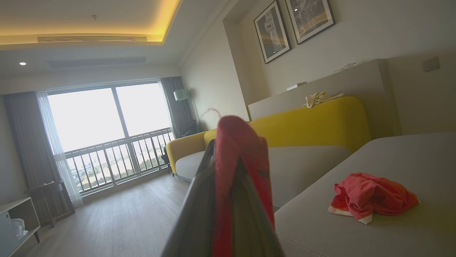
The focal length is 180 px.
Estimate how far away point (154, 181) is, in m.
2.95
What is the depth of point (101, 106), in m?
3.06
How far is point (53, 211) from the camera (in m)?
2.17
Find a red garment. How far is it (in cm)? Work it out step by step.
Location: (369, 193)
Edge pixels: (371, 214), (380, 177)
Size in pixels = sqrt((380 - 371)**2 + (214 - 177)**2) = 38 px
Actual size ~ 10.0 cm
Depth = focal length * actual size / size in pixels = 180 * 10.0 / 38 = 47.4 cm
